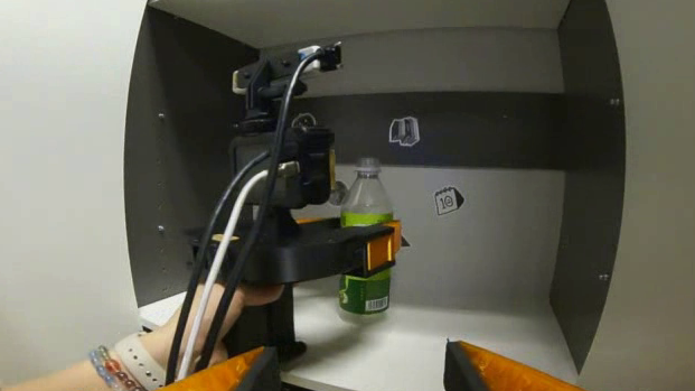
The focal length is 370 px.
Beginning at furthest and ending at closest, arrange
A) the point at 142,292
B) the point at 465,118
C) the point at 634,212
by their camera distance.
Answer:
the point at 465,118, the point at 142,292, the point at 634,212

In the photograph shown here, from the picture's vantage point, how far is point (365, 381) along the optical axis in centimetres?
27.4

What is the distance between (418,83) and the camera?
457mm

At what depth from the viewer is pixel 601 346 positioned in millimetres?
169

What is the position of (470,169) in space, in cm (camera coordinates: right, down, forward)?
(15.9, -3.8, 44.2)

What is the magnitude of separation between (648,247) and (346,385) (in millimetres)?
256

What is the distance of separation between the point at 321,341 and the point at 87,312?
261mm

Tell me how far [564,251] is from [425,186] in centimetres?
20.5

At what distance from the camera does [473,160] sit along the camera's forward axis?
1.444ft

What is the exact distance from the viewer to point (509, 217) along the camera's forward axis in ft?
1.407

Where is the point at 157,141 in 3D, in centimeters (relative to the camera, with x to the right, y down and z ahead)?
(-23.4, -7.4, 39.0)

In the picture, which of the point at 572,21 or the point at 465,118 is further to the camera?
the point at 465,118

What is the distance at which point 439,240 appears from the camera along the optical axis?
465 millimetres

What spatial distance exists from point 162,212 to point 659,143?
18.95 inches

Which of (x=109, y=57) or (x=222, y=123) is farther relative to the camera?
(x=222, y=123)

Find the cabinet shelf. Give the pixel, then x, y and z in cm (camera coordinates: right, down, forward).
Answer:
(420,355), at (7.1, 18.0, 31.7)

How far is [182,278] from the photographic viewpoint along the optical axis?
440 millimetres

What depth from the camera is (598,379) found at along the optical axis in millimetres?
162
